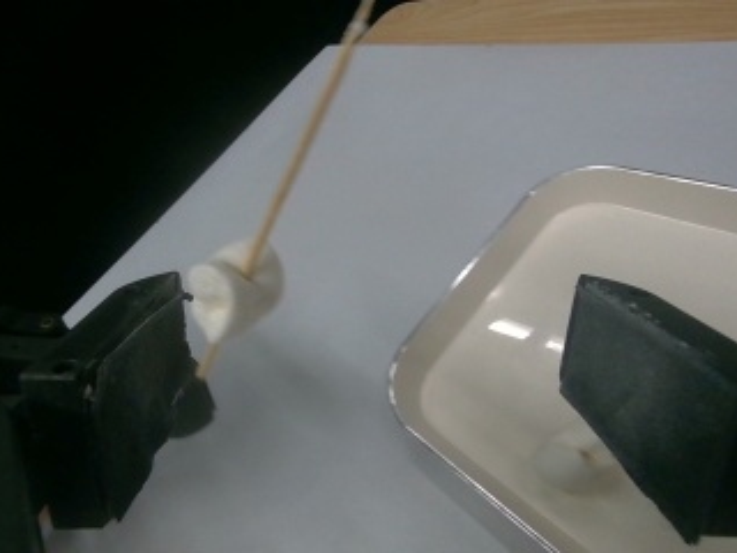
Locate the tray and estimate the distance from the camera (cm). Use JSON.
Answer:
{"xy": [482, 286], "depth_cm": 24.2}

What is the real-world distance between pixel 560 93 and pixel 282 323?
0.219m

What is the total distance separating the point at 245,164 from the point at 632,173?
0.317 m

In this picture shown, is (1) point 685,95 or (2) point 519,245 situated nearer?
(2) point 519,245

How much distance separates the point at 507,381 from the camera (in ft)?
0.709

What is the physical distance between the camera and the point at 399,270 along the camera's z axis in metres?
0.283

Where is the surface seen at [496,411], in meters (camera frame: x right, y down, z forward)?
(0.052, 0.055, 0.211)

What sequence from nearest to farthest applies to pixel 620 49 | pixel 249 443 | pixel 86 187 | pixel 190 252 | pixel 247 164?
1. pixel 249 443
2. pixel 620 49
3. pixel 190 252
4. pixel 247 164
5. pixel 86 187

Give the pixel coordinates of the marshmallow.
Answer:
(233, 302)

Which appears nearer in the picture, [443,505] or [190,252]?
[443,505]

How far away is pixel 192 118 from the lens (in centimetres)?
82.5

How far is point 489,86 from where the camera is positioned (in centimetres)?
35.0

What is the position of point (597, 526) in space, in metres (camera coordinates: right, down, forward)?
(0.075, 0.083, 0.172)

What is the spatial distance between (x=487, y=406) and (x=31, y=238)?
84.5 cm

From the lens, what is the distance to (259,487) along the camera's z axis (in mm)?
239

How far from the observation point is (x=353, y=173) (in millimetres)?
361

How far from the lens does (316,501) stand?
0.222 meters

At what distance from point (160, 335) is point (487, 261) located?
0.184 meters

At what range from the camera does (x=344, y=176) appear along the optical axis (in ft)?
1.190
